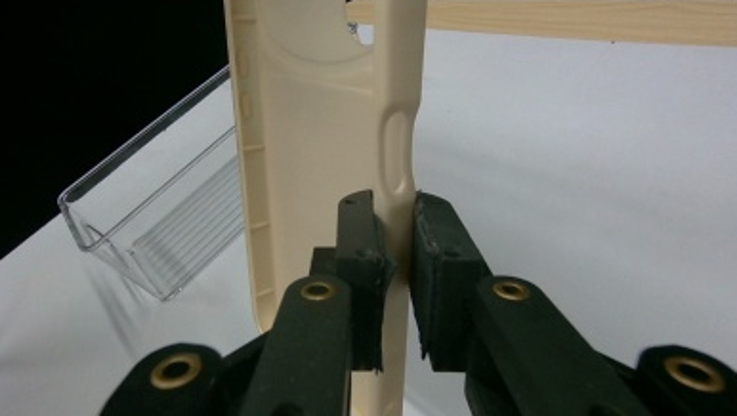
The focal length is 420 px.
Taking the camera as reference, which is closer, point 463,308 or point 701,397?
point 701,397

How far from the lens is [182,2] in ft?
2.311

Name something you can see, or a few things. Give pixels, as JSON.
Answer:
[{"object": "case", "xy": [315, 136]}]

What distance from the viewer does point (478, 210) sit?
0.861ft

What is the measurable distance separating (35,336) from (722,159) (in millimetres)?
488

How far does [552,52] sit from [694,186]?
0.544ft

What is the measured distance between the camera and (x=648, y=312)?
19.3 centimetres

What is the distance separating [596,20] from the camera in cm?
38.4

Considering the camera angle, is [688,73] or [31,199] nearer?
[688,73]

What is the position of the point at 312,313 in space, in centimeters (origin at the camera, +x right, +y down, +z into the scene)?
(-0.8, 1.6, 6.2)

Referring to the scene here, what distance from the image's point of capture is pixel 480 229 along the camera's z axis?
25.2 centimetres

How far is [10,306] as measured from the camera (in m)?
0.366

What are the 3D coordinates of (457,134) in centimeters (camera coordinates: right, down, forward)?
(6.7, -5.6, 31.5)

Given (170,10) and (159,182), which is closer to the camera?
(159,182)

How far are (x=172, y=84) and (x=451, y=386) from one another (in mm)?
742

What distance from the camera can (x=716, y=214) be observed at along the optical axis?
0.210 meters

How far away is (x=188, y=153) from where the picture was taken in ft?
1.431

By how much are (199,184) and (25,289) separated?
0.187m
